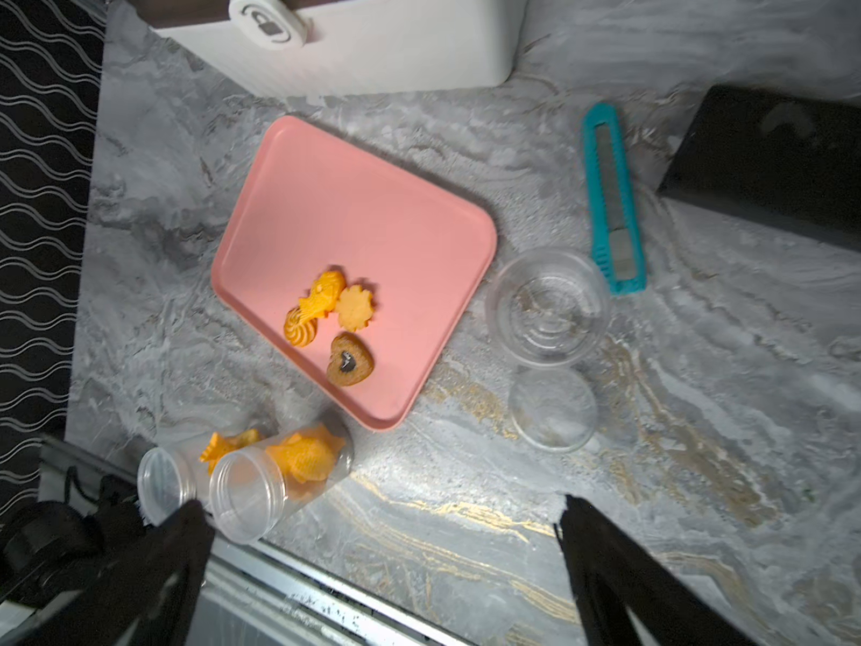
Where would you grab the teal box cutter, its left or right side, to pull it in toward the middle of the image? left
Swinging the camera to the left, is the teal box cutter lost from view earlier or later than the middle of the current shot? earlier
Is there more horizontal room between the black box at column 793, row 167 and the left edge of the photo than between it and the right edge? yes
